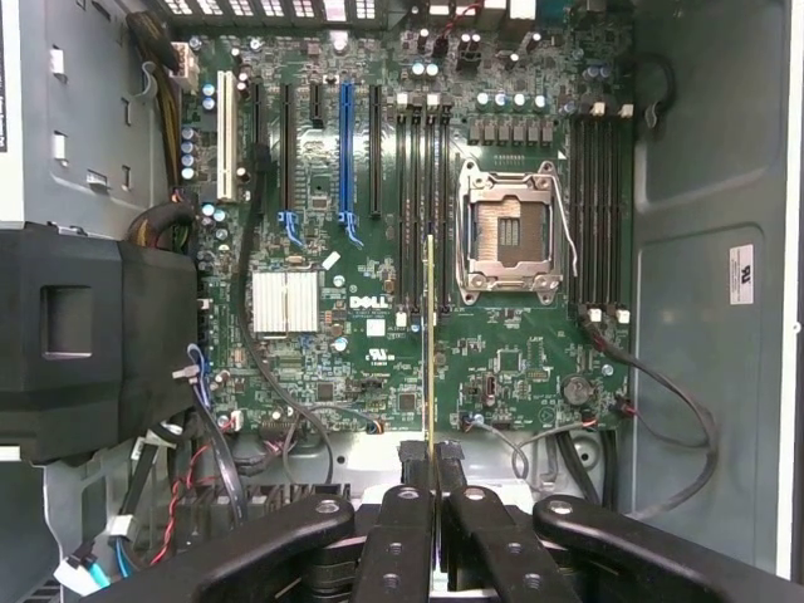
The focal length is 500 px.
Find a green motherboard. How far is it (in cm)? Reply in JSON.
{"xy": [484, 147], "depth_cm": 35.3}
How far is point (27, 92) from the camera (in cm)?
20.6
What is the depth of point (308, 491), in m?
0.303
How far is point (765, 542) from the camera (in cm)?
23.9
